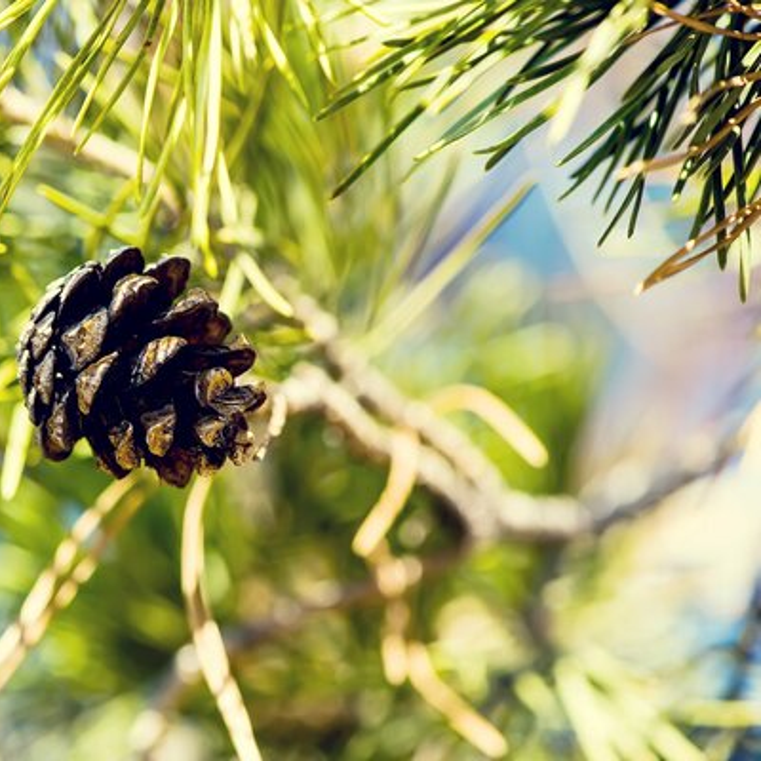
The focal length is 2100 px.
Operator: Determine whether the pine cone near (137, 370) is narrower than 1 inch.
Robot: nope
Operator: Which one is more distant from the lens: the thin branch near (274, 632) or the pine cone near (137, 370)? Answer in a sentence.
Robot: Checking the thin branch near (274, 632) against the pine cone near (137, 370), the farther from the camera turns out to be the thin branch.
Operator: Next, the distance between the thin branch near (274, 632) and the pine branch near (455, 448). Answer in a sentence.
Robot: The thin branch near (274, 632) and the pine branch near (455, 448) sit about 2.2 inches from each other.
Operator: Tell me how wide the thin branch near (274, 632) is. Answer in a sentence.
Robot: The real width of the thin branch near (274, 632) is roughly 0.2 inches.
